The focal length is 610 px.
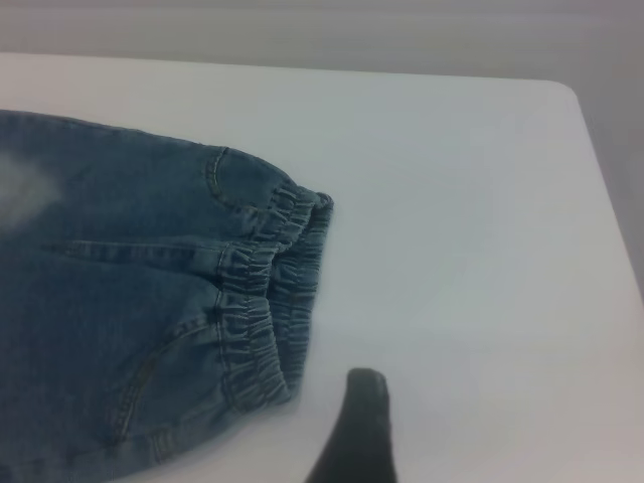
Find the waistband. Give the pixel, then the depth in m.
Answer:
(268, 292), 0.509 m

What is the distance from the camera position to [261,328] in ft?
1.516

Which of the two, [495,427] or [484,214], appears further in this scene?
[484,214]

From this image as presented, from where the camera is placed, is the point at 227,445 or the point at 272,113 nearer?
the point at 227,445

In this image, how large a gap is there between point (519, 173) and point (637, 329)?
196mm

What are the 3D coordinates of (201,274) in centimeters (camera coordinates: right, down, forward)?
(-9.5, 2.2, 50.3)

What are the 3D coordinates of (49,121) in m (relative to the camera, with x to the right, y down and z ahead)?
(-0.286, -0.135, 0.661)

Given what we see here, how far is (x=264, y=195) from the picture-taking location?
572 millimetres

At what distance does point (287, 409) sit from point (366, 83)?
1.408ft

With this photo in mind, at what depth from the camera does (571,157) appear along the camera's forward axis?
2.125ft

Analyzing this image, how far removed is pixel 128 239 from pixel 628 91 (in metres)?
0.658

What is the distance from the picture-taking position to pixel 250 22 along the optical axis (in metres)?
0.795

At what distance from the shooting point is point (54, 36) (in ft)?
2.721

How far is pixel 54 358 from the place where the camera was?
45.8 centimetres

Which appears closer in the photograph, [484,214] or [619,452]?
[619,452]

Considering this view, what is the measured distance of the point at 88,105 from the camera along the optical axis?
0.706 meters

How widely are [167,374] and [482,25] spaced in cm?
58.9

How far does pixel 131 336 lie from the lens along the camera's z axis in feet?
1.501
